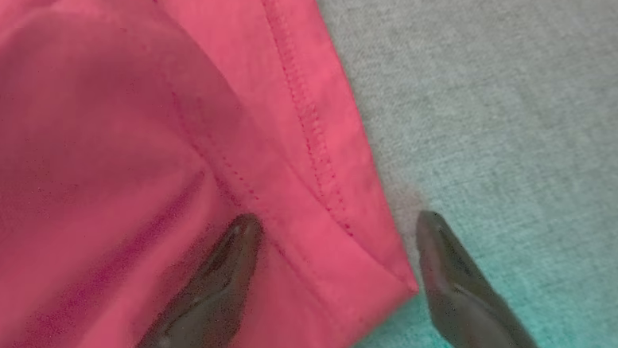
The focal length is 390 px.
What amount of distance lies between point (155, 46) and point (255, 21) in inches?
1.22

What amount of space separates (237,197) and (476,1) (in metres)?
0.10

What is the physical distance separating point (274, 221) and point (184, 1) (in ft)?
0.25

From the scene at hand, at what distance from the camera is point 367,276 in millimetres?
92

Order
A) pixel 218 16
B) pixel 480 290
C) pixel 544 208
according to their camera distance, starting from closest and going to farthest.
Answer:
1. pixel 480 290
2. pixel 544 208
3. pixel 218 16

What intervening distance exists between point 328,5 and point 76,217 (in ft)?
0.31

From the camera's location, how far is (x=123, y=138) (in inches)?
4.03

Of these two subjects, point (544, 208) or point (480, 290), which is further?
point (544, 208)

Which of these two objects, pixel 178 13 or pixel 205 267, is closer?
pixel 205 267

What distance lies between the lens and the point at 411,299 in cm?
9.4

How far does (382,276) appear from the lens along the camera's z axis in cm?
9.1

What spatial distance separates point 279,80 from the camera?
0.376ft

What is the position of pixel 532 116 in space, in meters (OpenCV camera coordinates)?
(0.064, -0.017, 0.110)

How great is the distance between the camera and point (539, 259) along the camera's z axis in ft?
0.32

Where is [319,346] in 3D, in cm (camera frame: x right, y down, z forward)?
(0.2, 4.0, 8.9)

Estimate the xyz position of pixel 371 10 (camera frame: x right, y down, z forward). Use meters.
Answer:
(0.020, -0.052, 0.126)

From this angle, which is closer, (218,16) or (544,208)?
(544,208)

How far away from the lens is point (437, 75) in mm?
116

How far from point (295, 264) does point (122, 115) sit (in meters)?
0.06

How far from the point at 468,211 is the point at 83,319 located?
99mm

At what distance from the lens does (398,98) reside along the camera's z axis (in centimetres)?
11.4

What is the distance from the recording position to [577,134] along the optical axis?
4.24 inches

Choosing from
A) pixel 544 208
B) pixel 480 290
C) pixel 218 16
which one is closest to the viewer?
pixel 480 290
